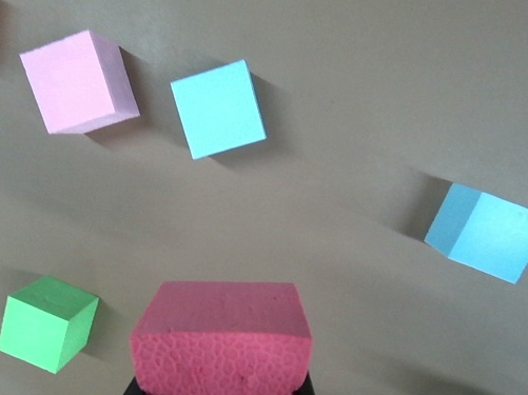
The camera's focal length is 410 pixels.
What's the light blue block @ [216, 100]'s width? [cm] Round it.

6 centimetres

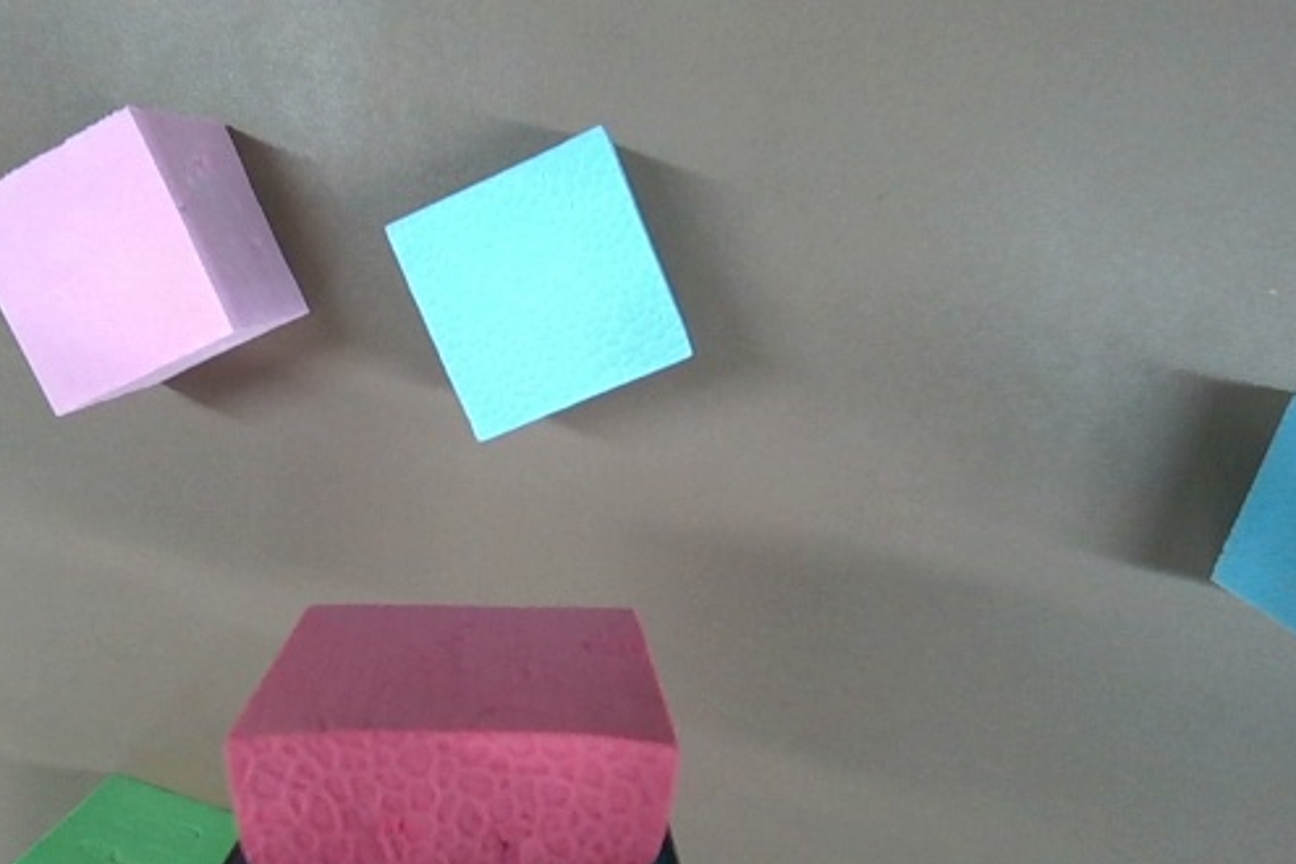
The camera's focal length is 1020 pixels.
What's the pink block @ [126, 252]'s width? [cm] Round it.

8 centimetres

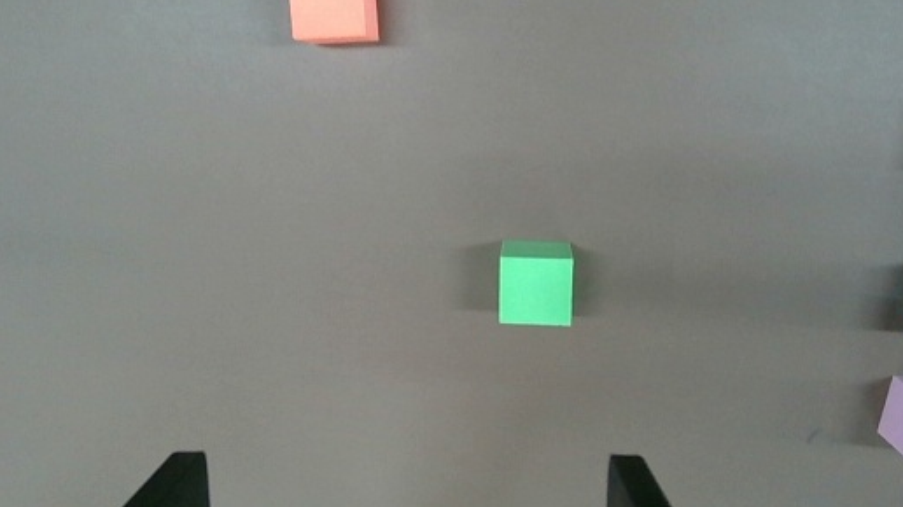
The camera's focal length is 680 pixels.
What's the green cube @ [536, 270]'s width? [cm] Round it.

6 centimetres

